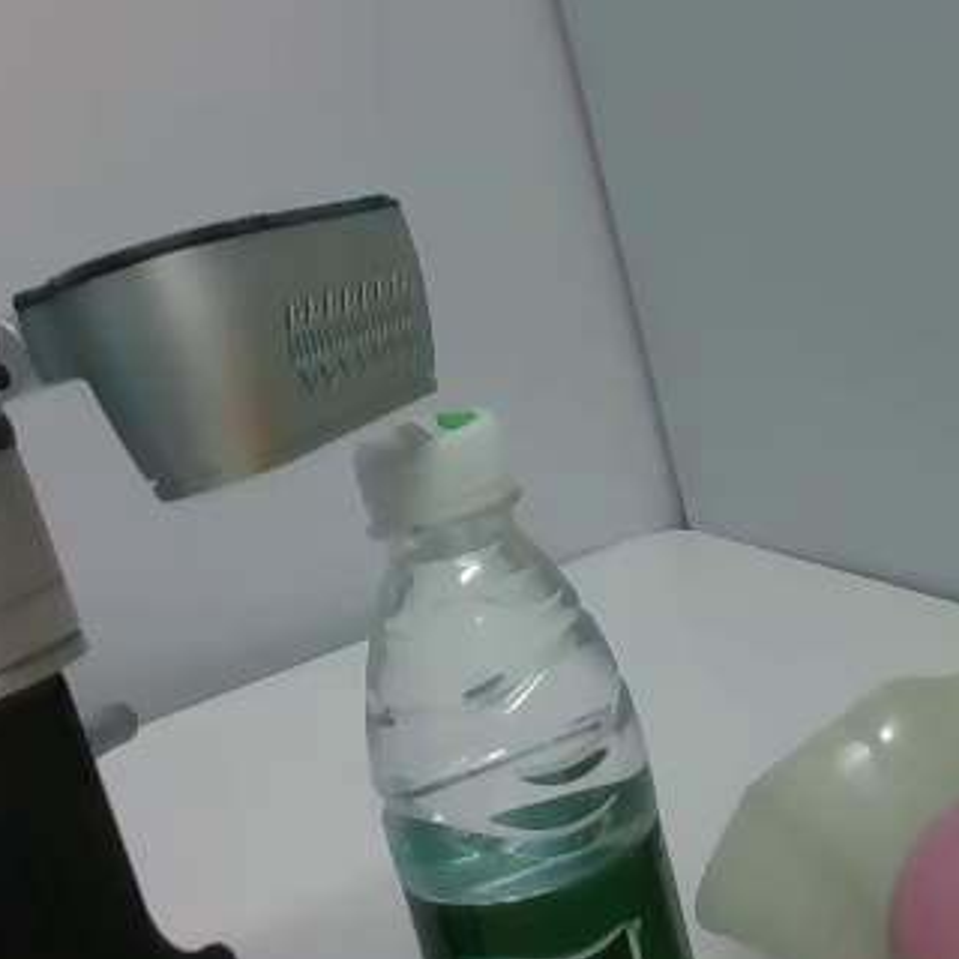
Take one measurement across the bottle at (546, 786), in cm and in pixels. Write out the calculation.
True span ≈ 5.9 cm
Edges: (385, 823), (648, 763)
Apparent span = √((648 - 385)² + (823 - 763)²) = 270 px
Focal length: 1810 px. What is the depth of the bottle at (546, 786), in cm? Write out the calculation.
Depth = focal length × true span / apparent span = 1810 × 5.9 / 270 = 39.6 cm
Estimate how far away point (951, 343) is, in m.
0.68
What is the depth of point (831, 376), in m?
0.75
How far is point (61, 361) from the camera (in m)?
0.33
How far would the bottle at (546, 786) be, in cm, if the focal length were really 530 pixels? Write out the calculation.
Depth = focal length × true span / apparent span = 530 × 5.9 / 270 = 11.6 cm
